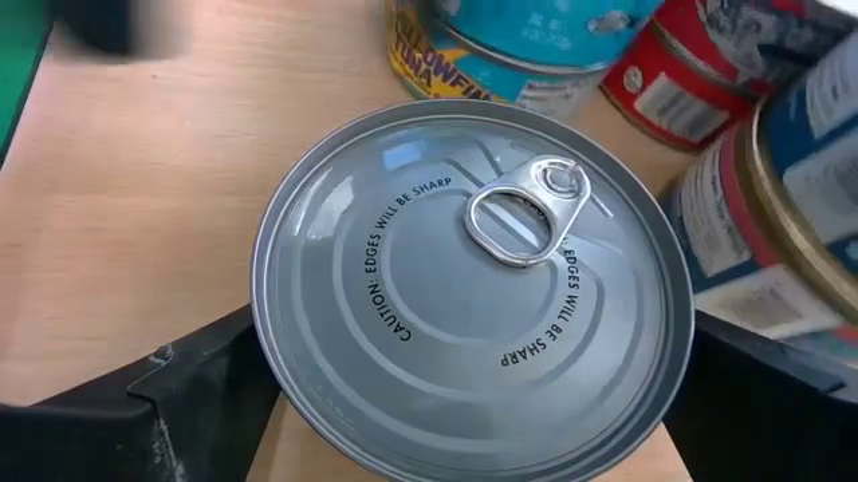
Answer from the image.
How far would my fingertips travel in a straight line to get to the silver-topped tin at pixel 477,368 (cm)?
3.5
